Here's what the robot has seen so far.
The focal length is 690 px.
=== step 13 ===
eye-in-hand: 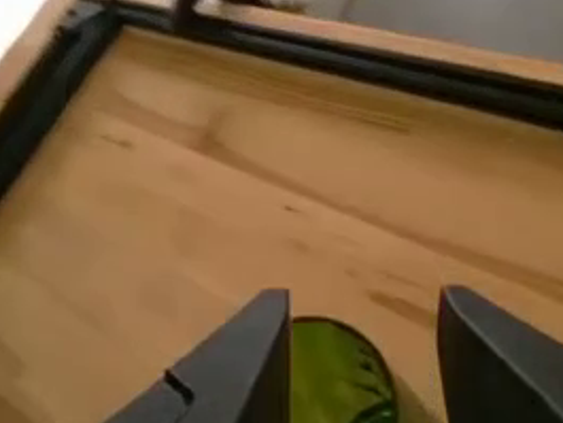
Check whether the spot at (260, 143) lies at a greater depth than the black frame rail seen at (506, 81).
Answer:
yep
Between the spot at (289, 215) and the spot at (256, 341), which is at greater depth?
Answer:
spot at (289, 215)
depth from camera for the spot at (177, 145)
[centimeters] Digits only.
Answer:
57.8
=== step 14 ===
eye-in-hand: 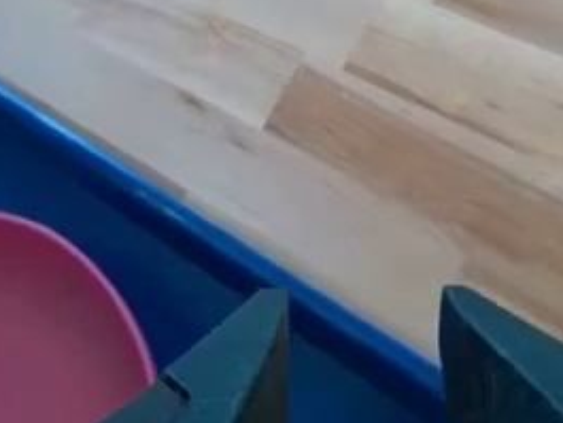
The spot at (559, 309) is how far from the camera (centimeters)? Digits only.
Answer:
27.6
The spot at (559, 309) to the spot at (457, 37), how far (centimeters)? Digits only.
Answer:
13.0
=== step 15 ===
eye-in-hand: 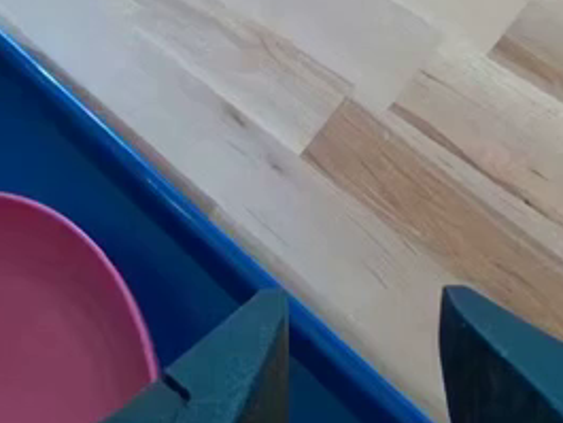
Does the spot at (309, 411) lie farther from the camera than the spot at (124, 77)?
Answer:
nope
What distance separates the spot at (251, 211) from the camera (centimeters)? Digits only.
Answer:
34.5
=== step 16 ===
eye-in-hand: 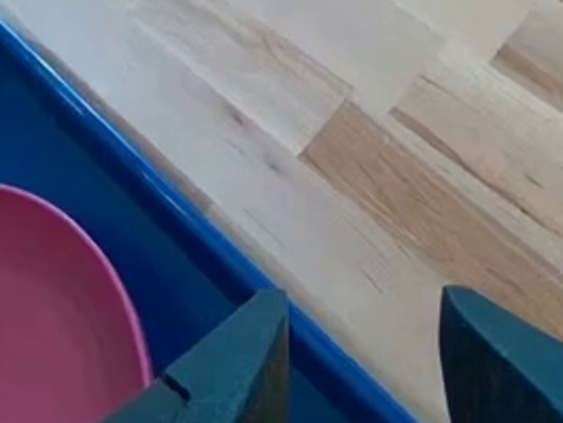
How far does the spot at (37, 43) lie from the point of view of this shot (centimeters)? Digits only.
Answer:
42.1
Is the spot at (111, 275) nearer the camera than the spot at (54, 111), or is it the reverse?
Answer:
spot at (111, 275)
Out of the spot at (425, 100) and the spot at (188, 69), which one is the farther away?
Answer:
spot at (188, 69)
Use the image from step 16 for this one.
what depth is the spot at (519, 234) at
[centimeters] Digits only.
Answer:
29.7
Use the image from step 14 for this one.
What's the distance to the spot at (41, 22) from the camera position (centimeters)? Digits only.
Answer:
41.1
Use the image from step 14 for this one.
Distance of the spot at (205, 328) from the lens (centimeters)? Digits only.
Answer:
33.1
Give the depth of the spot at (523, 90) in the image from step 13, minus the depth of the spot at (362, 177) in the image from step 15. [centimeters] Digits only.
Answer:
8.9
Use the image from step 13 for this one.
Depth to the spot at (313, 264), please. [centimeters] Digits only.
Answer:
45.3
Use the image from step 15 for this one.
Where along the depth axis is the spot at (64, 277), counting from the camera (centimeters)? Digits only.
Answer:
35.6
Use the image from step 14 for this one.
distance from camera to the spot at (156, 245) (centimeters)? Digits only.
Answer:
34.9
